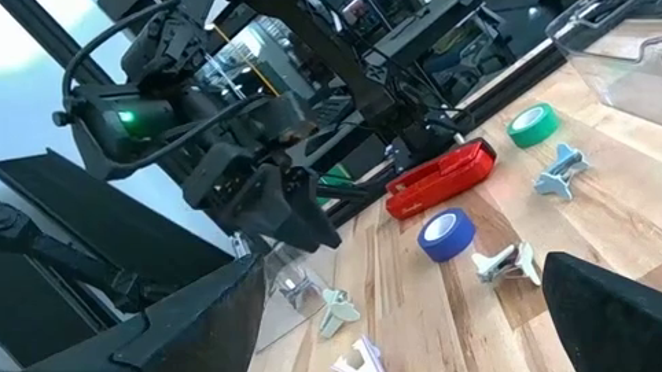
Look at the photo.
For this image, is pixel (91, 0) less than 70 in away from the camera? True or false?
False.

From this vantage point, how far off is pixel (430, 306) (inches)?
16.9 in.

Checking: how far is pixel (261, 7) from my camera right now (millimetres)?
634 mm.

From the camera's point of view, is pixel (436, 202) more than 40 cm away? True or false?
True.

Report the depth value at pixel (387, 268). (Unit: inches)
21.9 in.

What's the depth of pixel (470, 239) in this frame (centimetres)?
47.0 cm.

